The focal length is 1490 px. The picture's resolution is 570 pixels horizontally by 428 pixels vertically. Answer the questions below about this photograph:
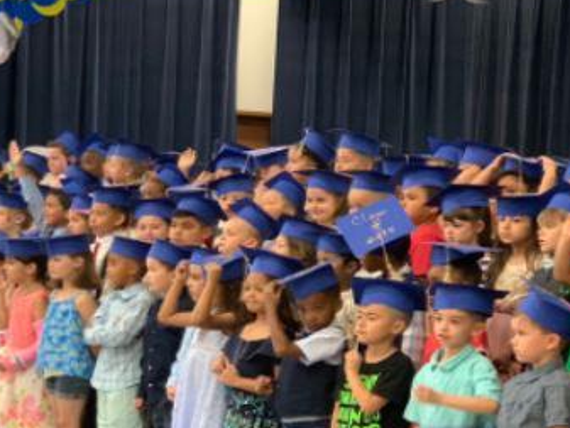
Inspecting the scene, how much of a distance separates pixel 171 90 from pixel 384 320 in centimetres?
671

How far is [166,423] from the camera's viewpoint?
5.51 metres

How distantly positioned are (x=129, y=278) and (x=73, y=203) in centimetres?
104

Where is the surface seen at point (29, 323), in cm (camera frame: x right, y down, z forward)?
(-105, 45, 612)

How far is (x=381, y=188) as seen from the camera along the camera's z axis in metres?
5.48

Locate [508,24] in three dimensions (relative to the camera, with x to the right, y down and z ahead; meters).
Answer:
(1.42, -1.20, 9.53)

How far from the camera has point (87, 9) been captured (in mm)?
11263

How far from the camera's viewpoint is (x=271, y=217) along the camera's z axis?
551 centimetres

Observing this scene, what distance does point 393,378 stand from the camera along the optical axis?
175 inches

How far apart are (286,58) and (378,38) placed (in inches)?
29.2

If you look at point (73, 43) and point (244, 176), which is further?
point (73, 43)

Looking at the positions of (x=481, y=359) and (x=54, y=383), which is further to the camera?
(x=54, y=383)

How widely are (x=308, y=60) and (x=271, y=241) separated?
5596 millimetres

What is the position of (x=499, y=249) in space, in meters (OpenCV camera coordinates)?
(0.70, 0.12, 4.86)

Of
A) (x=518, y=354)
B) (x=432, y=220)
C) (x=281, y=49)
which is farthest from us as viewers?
(x=281, y=49)

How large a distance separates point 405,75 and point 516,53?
105 cm

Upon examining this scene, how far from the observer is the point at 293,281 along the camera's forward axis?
4.67m

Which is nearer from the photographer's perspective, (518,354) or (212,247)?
(518,354)

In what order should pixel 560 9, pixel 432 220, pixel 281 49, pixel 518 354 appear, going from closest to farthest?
pixel 518 354, pixel 432 220, pixel 560 9, pixel 281 49

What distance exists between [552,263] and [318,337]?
765 millimetres

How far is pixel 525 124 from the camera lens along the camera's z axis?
9309 mm

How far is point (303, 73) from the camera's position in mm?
10837

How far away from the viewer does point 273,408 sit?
197 inches
